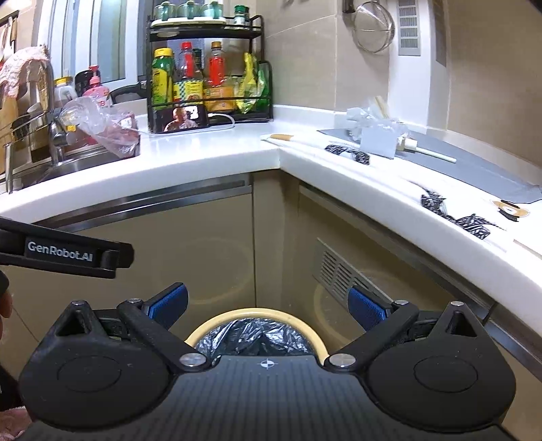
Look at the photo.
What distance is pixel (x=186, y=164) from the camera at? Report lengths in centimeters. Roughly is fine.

About 37 cm from the camera.

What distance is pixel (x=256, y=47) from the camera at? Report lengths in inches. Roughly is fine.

Roughly 31 in from the viewpoint.

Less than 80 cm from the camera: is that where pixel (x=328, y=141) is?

yes

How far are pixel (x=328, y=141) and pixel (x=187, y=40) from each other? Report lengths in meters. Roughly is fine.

roughly 0.73 m

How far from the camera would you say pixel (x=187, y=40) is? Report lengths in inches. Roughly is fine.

I'd estimate 28 in.

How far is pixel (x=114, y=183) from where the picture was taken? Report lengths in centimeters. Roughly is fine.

About 33 cm.

